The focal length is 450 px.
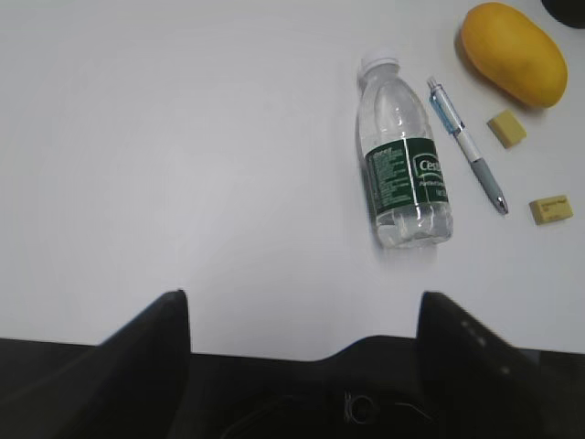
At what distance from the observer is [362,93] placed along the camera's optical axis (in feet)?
1.406

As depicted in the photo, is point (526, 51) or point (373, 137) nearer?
point (373, 137)

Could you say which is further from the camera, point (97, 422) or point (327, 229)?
point (327, 229)

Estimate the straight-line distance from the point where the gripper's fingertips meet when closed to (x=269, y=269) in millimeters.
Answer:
246

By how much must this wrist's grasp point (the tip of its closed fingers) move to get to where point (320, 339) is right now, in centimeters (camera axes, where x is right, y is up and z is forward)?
(2.0, -7.6, 23.5)

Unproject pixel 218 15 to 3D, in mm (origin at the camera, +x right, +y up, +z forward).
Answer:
(-70, 179, 429)

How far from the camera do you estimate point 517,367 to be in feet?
0.268

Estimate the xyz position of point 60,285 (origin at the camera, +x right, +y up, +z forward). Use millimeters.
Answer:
(-171, -61, 335)

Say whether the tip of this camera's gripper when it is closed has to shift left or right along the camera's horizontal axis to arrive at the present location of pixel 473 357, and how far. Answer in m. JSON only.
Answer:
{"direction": "right", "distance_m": 0.032}

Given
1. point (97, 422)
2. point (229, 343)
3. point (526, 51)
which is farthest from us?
point (526, 51)

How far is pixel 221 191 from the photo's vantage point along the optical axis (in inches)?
14.82

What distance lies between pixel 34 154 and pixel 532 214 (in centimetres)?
43.3

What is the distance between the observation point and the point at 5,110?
36.7cm

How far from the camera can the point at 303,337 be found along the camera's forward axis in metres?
0.354

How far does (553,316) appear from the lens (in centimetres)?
39.4

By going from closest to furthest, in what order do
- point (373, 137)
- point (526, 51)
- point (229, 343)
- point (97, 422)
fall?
1. point (97, 422)
2. point (229, 343)
3. point (373, 137)
4. point (526, 51)

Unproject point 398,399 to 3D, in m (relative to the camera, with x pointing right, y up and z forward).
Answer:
(0.083, -0.152, 0.353)

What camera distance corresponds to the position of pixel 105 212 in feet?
1.168

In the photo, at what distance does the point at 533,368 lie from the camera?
82 millimetres

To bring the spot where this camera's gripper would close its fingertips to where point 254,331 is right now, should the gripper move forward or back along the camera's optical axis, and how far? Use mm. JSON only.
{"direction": "forward", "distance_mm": 228}

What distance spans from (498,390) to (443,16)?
1.551 feet

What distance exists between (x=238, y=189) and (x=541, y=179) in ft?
0.945

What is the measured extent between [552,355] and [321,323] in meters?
0.202

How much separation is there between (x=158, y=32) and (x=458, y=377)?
40.3 cm

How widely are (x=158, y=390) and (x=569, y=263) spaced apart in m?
0.420

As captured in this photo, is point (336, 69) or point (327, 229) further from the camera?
point (336, 69)

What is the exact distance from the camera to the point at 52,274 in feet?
1.104
